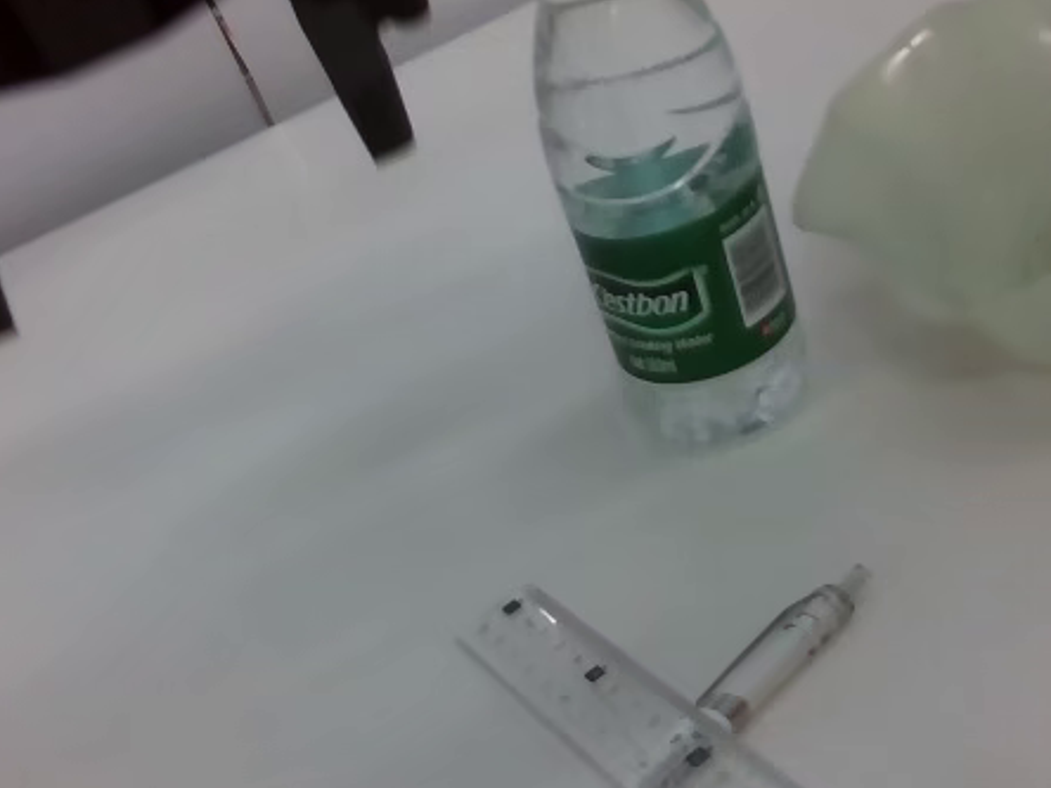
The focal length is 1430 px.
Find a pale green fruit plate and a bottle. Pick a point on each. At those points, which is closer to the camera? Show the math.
Pale green fruit plate: pixel (936, 176), depth ≈ 49.3 cm
Bottle: pixel (675, 249), depth ≈ 40.8 cm
Depths: 40.8 < 49.3
Closer: bottle
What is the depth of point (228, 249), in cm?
69.7
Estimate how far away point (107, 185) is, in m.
0.815
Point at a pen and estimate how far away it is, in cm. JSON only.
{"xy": [794, 651], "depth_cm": 37.0}
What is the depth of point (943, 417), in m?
0.431
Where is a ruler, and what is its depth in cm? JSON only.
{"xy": [663, 756], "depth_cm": 36.1}
